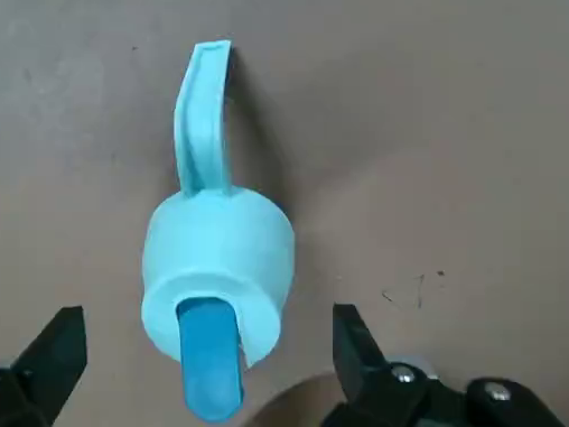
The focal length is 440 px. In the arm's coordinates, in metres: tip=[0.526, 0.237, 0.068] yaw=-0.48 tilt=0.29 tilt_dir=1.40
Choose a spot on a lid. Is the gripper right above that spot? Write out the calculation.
Lid: pixel (217, 252)
Going straight down, the gripper lands at: (211, 311)
Gap right in the image ≈ 0.003 m
Gap up in the image ≈ 0.021 m
Image right, in the arm's axes = (cos(yaw), sin(yaw)) = (cos(-0.48), sin(-0.48)) = (0.887, -0.462)
Image up, in the arm's axes = (-sin(yaw), cos(yaw)) = (0.462, 0.887)
Move = gap right · image right + gap up · image up = 0.003 · (0.887, -0.462) + 0.021 · (0.462, 0.887) = (0.012, 0.017) m
New position = tip + move = (0.526, 0.237) + (0.012, 0.017) = (0.538, 0.254) m
Length of the move = √(0.012² + 0.017²) = 0.021 m
Lined up (within 0.02 m)? 0.021 ≥ 0.02, so no
